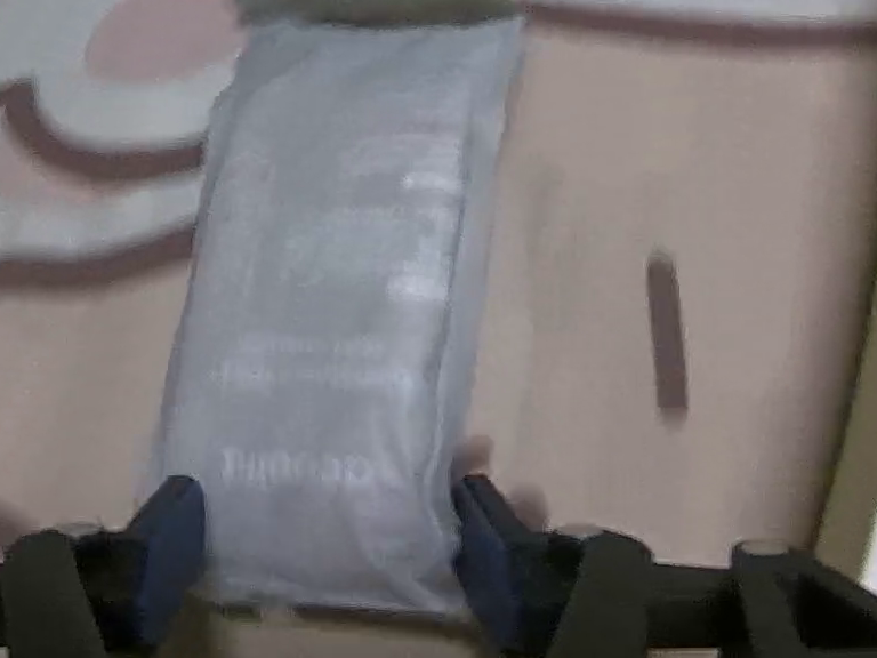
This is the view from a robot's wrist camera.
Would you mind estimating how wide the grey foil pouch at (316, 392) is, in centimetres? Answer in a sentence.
I'd estimate 5.4 cm.
